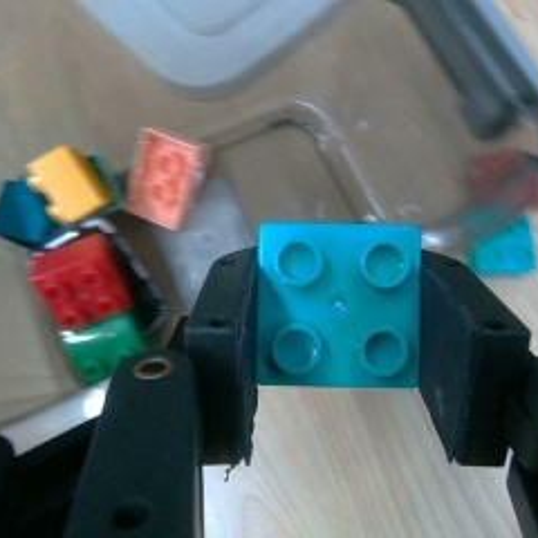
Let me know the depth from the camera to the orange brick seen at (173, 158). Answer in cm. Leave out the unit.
26.2
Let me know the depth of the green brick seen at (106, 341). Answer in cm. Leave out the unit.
22.3
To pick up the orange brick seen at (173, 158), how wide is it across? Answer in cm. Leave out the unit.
3.7
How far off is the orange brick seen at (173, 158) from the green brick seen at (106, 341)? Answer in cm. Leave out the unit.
10.3
